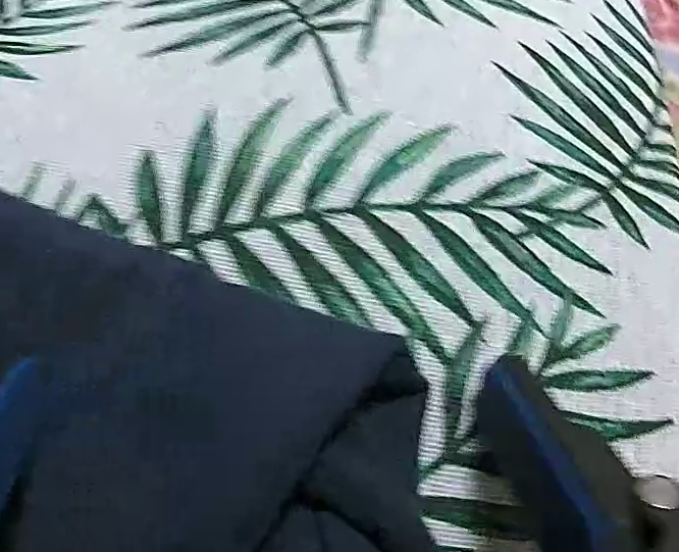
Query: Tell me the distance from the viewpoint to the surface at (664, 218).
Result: ~175 millimeters
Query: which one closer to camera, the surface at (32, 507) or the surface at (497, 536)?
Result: The surface at (32, 507)
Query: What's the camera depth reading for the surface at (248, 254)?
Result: ~154 millimeters
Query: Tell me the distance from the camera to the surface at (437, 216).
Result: ~166 millimeters
